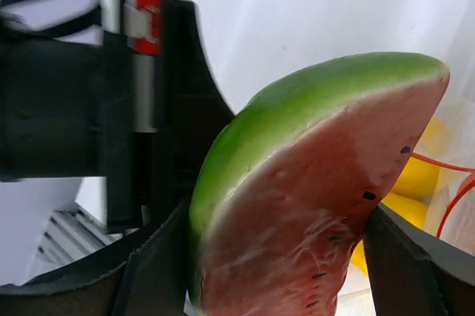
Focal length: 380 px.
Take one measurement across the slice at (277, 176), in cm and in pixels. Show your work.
Real span ~ 5.6 cm
Edge pixels: (213, 145), (366, 219)
Span in pixels = sqrt((366 - 213)**2 + (219 - 145)**2) = 170 px
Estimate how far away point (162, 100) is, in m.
0.136
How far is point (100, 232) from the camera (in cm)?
61.9
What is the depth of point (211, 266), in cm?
11.1
